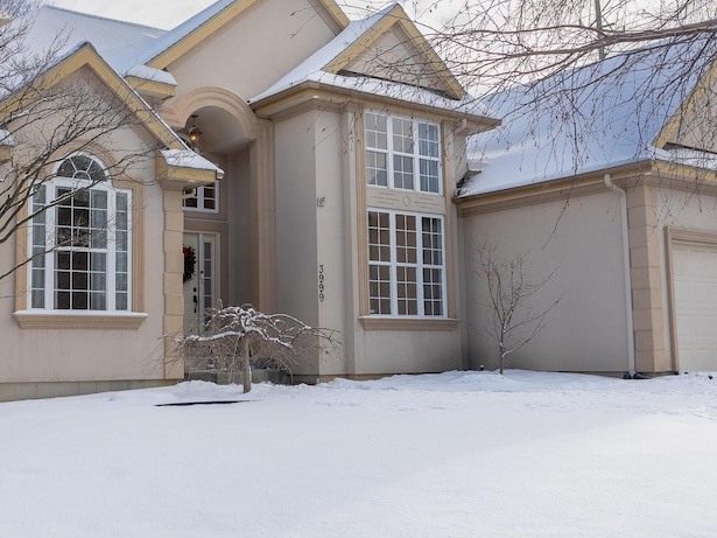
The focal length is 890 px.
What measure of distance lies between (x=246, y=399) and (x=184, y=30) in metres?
7.44

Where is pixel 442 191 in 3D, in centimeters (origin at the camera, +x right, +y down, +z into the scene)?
(158, -147, 1712)

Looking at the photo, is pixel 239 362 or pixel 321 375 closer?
pixel 239 362

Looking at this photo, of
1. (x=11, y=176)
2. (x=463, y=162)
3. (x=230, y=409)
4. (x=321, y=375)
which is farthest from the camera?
(x=463, y=162)

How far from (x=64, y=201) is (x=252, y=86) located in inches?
209

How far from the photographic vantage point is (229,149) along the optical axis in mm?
16729

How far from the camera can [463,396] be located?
1122cm

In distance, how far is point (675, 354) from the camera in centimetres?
1512

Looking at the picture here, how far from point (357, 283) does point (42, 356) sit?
5722 mm

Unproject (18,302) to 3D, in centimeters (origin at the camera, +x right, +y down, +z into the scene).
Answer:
(-459, 46, 1160)

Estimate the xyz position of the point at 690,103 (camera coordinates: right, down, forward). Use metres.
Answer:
(2.29, -1.15, 6.40)

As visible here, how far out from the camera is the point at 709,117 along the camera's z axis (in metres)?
6.76

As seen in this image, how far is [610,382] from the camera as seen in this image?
1392cm

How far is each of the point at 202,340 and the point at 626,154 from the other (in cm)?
797

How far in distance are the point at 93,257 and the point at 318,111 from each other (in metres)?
5.00

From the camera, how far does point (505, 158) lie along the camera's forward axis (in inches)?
705

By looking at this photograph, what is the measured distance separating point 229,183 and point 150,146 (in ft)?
13.7

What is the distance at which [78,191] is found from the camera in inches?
429

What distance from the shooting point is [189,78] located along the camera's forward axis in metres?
15.3

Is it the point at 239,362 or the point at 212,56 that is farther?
the point at 212,56

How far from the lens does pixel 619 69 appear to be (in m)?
5.38

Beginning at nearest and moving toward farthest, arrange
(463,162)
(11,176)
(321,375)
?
(11,176)
(321,375)
(463,162)
